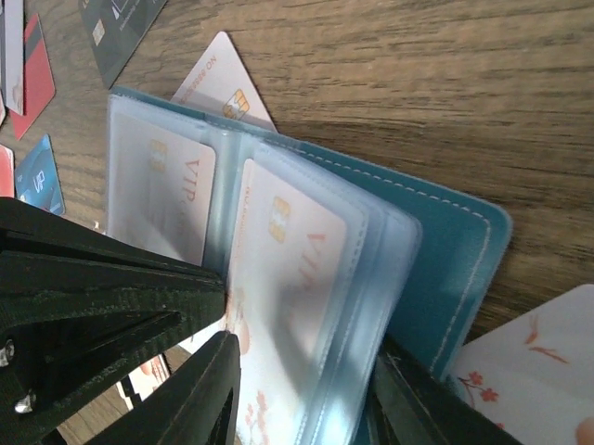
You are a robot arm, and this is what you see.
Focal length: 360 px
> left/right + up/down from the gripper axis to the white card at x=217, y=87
left 3.1 centimetres, up 6.0 centimetres
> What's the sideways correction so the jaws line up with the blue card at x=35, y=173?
left 19.0 centimetres
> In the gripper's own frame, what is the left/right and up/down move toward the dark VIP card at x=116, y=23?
left 8.8 centimetres, up 8.5 centimetres
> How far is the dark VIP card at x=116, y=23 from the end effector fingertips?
17.1 centimetres
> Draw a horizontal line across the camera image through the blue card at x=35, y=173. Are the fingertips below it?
yes
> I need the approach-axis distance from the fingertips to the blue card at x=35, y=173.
17.4 centimetres
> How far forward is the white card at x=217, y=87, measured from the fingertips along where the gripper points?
6.8 centimetres
